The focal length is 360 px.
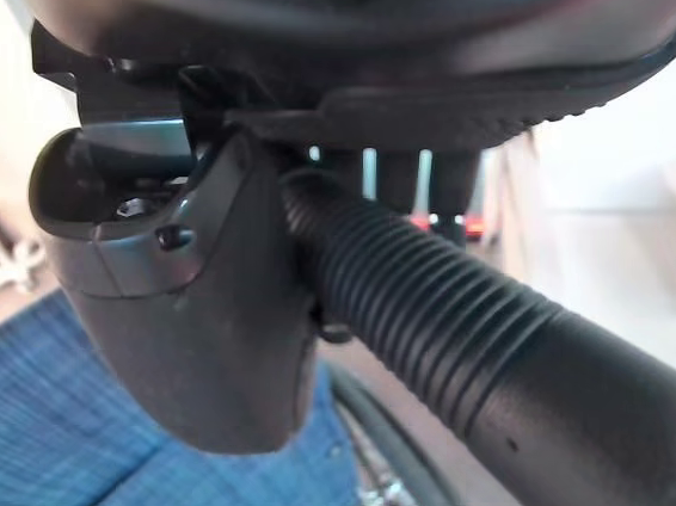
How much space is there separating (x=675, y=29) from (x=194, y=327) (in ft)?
0.295

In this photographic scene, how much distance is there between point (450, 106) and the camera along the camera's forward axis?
63mm

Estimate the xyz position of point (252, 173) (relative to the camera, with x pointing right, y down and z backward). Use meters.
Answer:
(-0.016, -0.015, -0.067)

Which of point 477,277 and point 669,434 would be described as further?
point 477,277

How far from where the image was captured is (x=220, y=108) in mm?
63

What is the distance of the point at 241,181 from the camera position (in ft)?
0.212

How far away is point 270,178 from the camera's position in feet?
0.239

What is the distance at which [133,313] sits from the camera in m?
0.062

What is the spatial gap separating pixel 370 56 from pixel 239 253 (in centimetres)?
3.8

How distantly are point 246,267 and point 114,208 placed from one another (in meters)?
0.024

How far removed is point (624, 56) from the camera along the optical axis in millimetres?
54

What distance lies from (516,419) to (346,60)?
59 millimetres

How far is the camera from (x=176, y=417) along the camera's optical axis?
0.261 feet

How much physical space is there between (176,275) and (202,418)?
0.129 feet

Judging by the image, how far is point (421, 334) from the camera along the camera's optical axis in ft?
0.208

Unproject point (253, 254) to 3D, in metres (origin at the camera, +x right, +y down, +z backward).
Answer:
(-0.016, 0.000, -0.068)

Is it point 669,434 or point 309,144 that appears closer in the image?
point 669,434

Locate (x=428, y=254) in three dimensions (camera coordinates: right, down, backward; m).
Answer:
(0.018, 0.000, -0.072)

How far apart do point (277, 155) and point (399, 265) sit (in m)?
0.045

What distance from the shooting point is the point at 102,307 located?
62 mm
